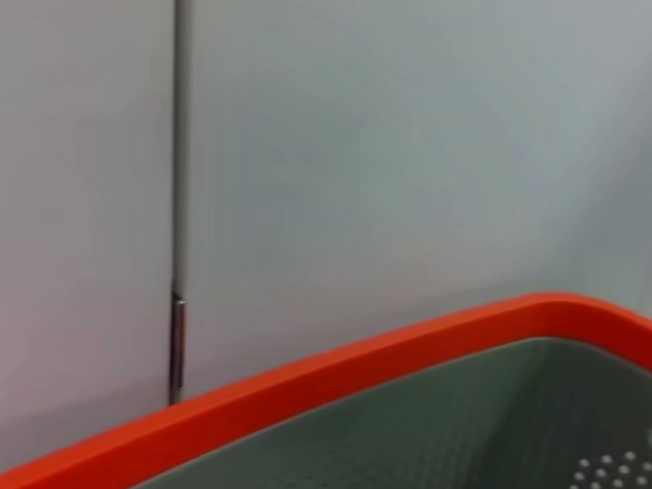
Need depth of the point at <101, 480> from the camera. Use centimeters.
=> 25.4
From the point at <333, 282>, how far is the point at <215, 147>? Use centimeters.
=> 10.1
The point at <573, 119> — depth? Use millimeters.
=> 406
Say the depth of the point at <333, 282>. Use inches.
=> 13.7
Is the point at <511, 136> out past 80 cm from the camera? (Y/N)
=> N
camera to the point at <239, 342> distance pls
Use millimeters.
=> 329
